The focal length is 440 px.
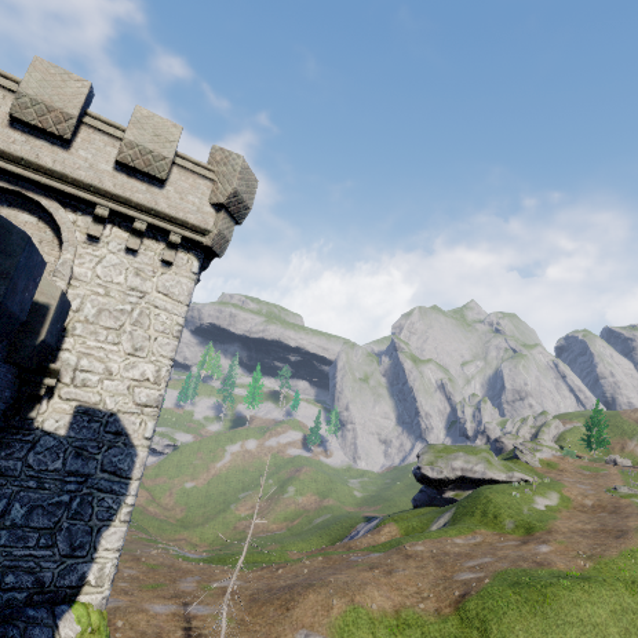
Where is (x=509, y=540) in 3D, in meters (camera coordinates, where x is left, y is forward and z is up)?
(-14.57, 33.31, -16.83)

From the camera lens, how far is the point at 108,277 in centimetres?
1255

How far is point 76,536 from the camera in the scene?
11171 mm

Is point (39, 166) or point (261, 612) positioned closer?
point (39, 166)

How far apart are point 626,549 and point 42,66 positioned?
129 feet

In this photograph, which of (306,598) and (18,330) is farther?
(306,598)

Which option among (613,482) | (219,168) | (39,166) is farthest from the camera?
(613,482)

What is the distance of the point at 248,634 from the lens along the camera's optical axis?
2268 cm

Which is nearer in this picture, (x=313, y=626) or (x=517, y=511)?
(x=313, y=626)

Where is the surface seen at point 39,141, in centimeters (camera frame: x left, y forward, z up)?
(729, 1186, 469)

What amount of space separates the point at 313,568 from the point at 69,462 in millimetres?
24508

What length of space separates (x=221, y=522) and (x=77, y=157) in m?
77.3

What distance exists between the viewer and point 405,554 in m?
31.2

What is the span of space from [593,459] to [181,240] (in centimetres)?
6901

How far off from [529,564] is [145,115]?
31.0 m

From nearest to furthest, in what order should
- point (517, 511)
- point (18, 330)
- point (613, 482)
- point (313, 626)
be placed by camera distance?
point (18, 330)
point (313, 626)
point (517, 511)
point (613, 482)

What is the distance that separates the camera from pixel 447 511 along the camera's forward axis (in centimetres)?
4306

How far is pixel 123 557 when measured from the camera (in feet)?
105

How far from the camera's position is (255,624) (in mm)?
23432

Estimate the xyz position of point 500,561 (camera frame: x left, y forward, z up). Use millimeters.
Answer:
(-11697, 28018, -15445)

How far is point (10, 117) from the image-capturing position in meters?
11.5

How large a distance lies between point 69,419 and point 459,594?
2313 centimetres

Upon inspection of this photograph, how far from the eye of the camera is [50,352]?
1086 centimetres
